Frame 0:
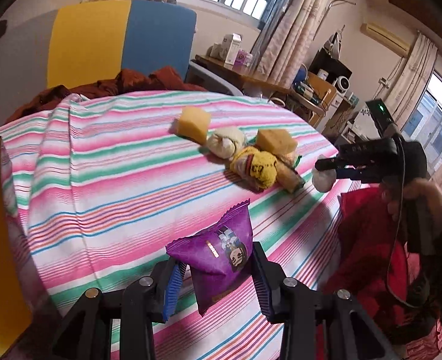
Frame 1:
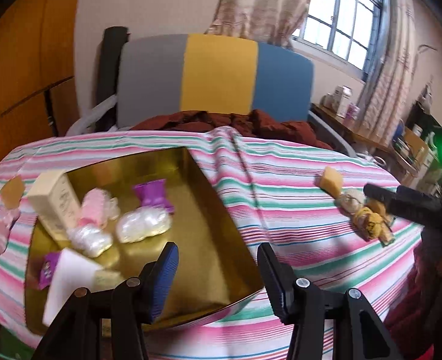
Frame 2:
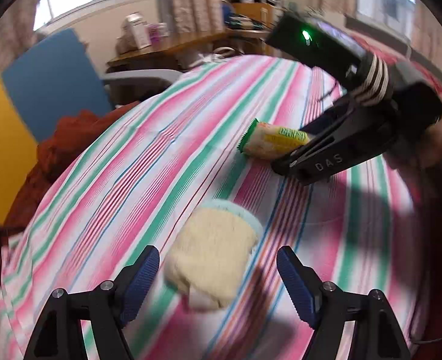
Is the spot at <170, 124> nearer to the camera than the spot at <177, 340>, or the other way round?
The spot at <177, 340>.

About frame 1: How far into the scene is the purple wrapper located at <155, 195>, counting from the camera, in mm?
267 mm.

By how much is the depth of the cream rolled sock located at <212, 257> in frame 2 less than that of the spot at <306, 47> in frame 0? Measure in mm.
1085 mm.

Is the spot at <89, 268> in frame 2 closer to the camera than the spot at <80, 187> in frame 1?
Yes.

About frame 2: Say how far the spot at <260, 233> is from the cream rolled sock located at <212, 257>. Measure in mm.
60 mm.

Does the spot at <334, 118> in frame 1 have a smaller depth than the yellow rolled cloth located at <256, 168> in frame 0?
No.

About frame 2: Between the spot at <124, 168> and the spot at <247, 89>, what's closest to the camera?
The spot at <124, 168>.

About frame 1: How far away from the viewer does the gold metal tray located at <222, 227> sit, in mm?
247 mm.

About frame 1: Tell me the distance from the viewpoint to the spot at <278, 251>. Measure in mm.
246 mm.

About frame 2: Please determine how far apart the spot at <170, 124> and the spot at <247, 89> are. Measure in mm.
158 mm.

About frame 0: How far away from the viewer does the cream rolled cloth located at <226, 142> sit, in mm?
278 mm.

